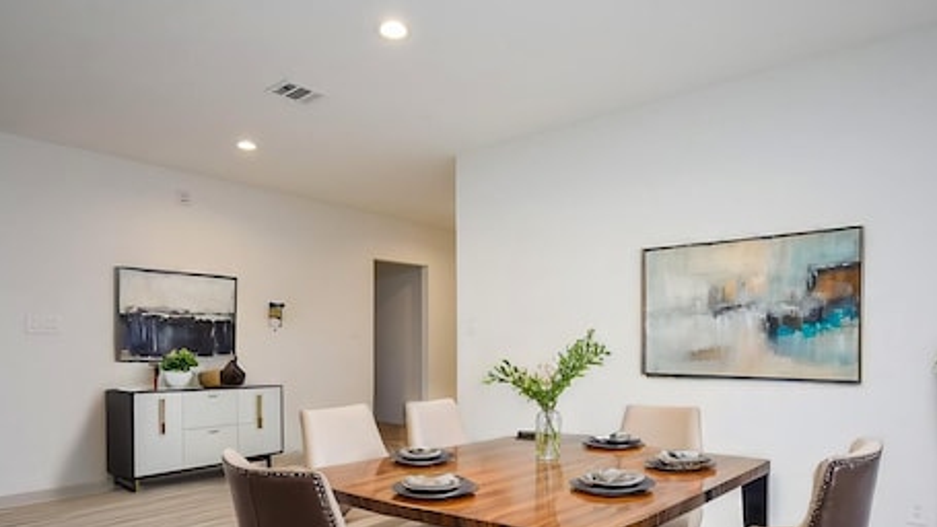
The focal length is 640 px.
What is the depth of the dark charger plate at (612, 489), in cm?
191.4
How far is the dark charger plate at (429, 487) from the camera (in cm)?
188.7
